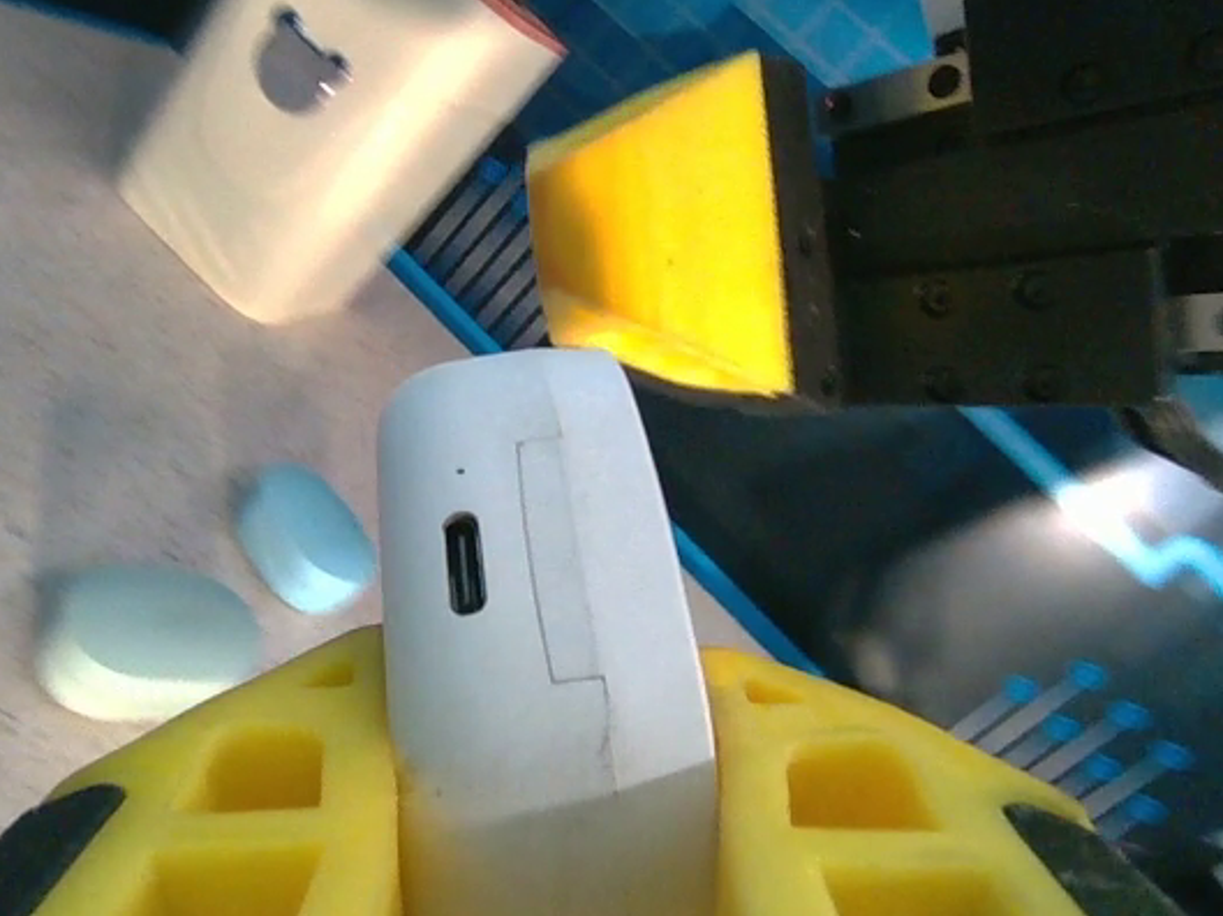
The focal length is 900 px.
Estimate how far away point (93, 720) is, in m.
0.247
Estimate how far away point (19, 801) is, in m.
0.219
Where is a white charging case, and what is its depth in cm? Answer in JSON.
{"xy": [551, 722], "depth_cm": 6.6}
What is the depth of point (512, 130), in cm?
68.9
